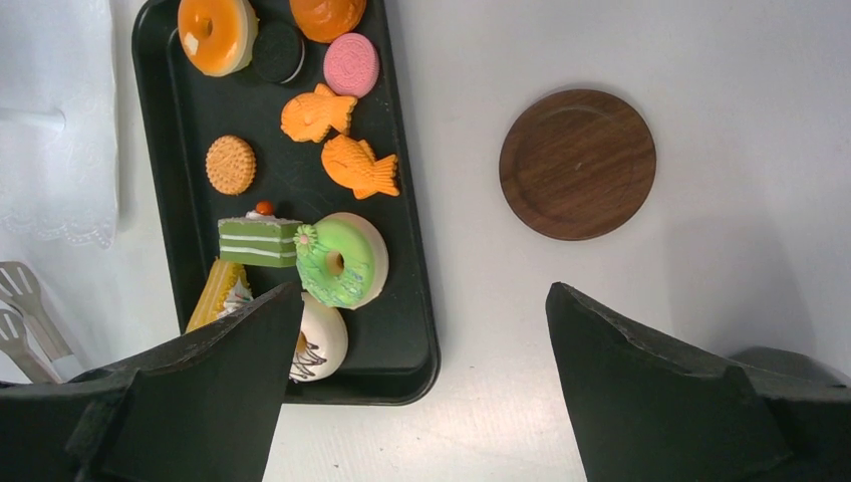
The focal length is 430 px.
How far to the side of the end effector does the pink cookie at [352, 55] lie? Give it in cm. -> To be in line with the pink cookie at [352, 55], the fingertips should slide 5.2 cm to the left.
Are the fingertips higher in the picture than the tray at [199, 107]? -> No.
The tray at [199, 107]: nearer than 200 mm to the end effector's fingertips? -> no
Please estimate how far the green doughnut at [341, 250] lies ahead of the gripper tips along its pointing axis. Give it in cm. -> For the fingertips to be even with the green doughnut at [341, 250], the arm must advance 10.2 cm.
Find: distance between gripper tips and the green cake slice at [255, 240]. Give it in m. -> The gap from the gripper tips to the green cake slice at [255, 240] is around 0.222 m.
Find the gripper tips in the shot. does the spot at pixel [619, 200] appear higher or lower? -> In the shot, the spot at pixel [619, 200] appears higher than the gripper tips.
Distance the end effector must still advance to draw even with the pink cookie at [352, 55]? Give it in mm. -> The approach-axis offset between the TCP and the pink cookie at [352, 55] is 214 mm.
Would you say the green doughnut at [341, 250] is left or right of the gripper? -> Aligning the TCP with the green doughnut at [341, 250] requires a shift to the left.
